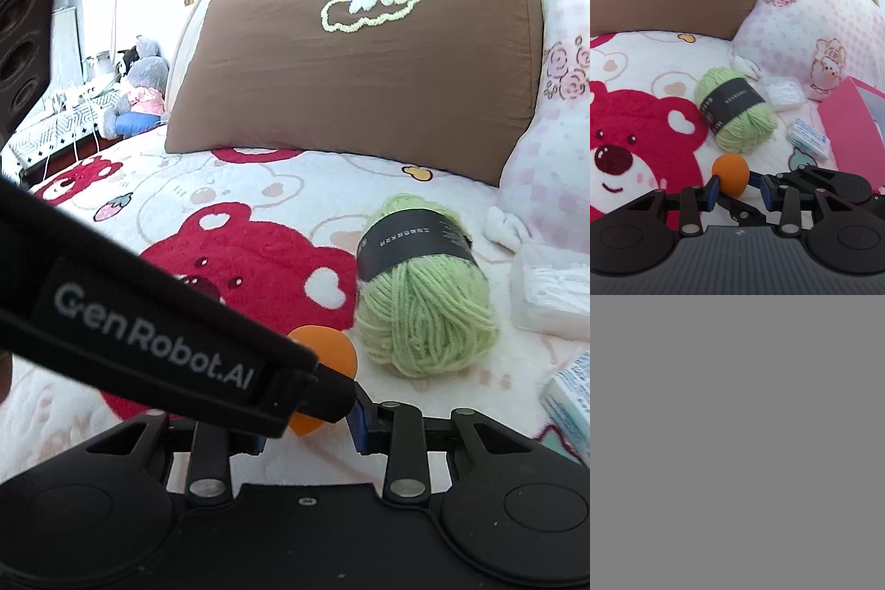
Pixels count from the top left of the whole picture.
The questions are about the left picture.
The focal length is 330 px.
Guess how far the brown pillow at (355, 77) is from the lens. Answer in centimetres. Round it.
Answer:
35 centimetres
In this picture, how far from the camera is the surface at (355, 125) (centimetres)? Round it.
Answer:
39 centimetres
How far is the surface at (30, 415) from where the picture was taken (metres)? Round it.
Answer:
0.18 metres
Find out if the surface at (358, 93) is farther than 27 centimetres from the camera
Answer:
yes
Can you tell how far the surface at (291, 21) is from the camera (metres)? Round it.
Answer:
0.37 metres
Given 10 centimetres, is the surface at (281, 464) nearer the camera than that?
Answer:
no
